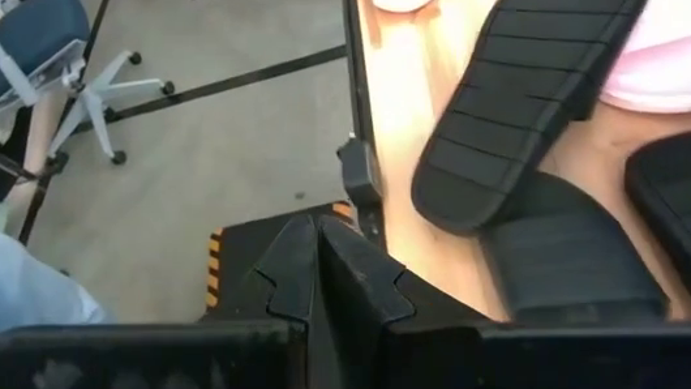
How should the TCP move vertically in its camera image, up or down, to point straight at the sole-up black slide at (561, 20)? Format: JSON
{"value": "up"}
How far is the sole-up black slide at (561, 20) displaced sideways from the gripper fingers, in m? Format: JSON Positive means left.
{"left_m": -0.21}
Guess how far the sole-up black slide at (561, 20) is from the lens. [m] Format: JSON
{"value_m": 0.33}
